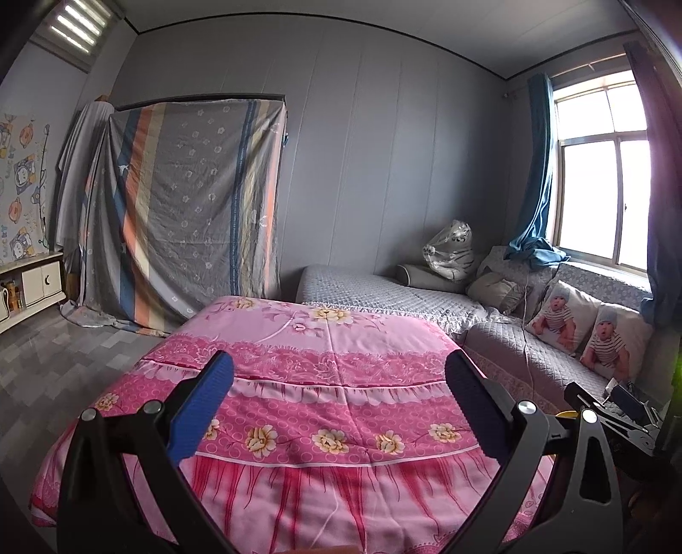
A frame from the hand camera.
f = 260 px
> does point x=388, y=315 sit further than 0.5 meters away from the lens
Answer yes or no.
Yes
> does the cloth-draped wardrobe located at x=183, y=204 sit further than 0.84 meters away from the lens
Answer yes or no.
Yes
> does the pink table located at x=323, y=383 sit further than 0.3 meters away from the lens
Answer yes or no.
Yes
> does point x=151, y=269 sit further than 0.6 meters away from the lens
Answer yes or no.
Yes
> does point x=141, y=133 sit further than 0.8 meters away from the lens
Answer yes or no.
Yes
